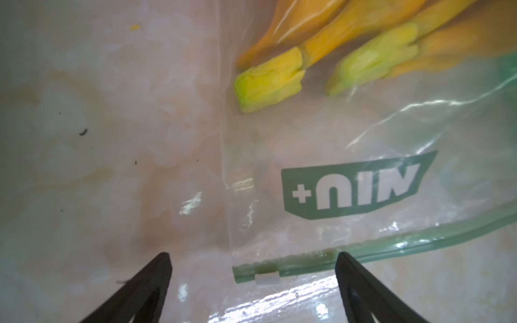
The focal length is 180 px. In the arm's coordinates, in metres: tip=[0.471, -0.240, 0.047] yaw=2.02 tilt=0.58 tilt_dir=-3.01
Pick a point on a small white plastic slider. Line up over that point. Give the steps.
Small white plastic slider: pixel (262, 281)
Where the gripper would land: (247, 240)
Error right in the image ≈ 0.009 m
Error up in the image ≈ -0.023 m
Image right, in the arm's axes = (cos(yaw), sin(yaw)) = (cos(2.02), sin(2.02)) = (-0.434, 0.901)
Image up, in the arm's axes = (-sin(yaw), cos(yaw)) = (-0.901, -0.434)
Move = error right × image right + error up × image up = 0.009 × (-0.434, 0.901) + (-0.023) × (-0.901, -0.434) = (0.017, 0.018) m
New position = tip + move = (0.471, -0.240) + (0.017, 0.018) = (0.488, -0.222) m
Distance to move = √(0.017² + 0.018²) = 0.025 m
Lined up before the move (within 0.02 m)? 0.025 ≥ 0.02, so no
